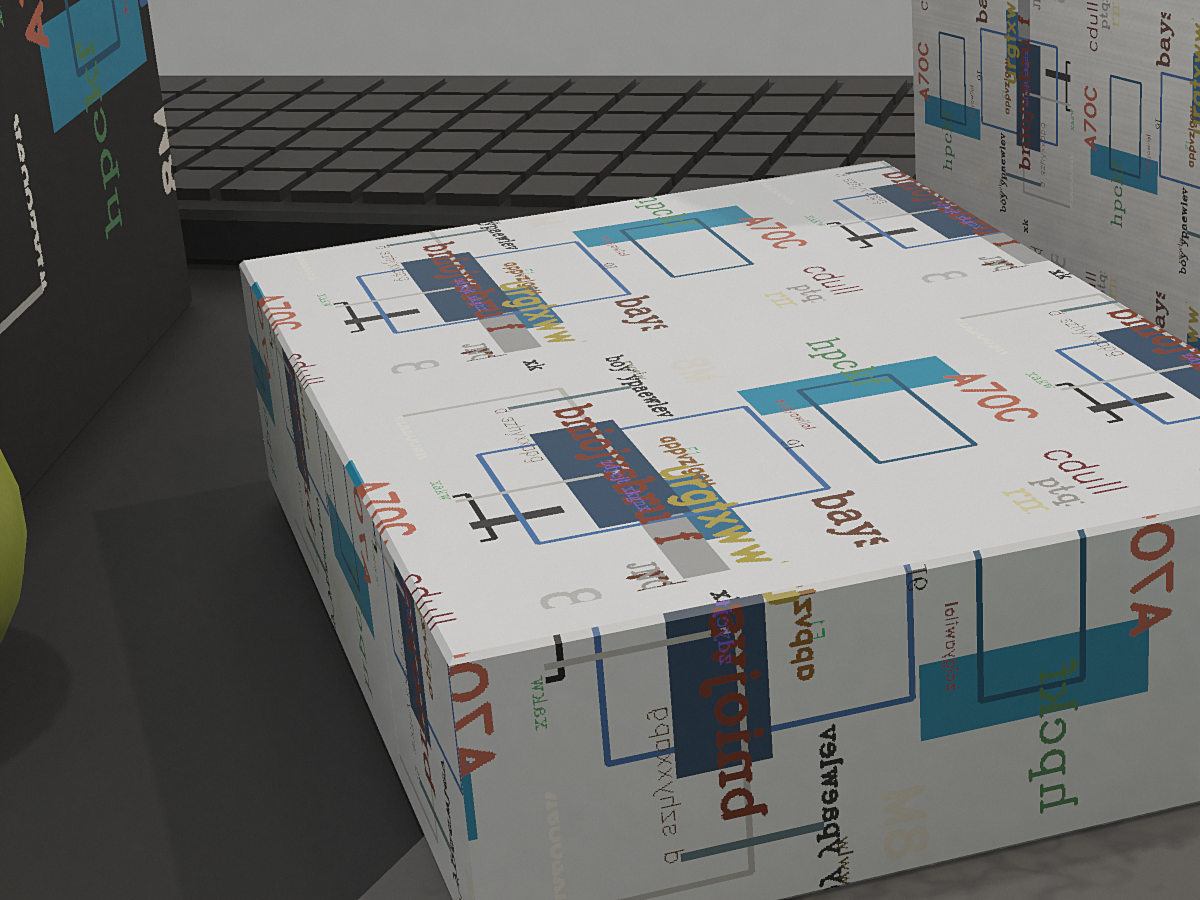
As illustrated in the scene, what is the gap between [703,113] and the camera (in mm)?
607

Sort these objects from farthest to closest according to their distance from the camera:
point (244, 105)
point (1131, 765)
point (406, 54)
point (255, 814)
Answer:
1. point (406, 54)
2. point (244, 105)
3. point (255, 814)
4. point (1131, 765)

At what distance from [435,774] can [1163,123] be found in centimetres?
20.5

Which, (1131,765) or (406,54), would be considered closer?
(1131,765)

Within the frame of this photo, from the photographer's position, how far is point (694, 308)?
0.38 meters

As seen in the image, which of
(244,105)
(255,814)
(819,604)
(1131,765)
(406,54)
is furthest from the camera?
(406,54)

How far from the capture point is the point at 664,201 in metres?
0.43

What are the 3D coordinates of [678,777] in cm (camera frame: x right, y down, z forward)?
(1.0, 4.0, 28.3)

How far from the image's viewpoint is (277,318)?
1.268ft

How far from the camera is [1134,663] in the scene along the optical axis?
0.30m

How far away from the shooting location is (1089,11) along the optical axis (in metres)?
0.43

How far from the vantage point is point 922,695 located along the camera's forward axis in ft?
0.95

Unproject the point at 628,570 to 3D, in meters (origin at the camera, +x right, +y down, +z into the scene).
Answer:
(0.004, 0.015, 0.287)

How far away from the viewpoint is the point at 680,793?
284 mm

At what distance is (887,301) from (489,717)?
5.02 inches

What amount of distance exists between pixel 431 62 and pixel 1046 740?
685 mm

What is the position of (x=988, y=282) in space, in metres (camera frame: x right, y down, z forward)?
(0.063, -0.027, 0.376)

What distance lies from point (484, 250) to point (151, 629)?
8.9 centimetres

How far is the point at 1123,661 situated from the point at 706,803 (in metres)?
0.06

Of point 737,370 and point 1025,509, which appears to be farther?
point 737,370

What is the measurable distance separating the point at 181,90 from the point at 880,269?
0.34 meters

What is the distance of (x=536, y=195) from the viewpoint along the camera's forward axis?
0.55 m
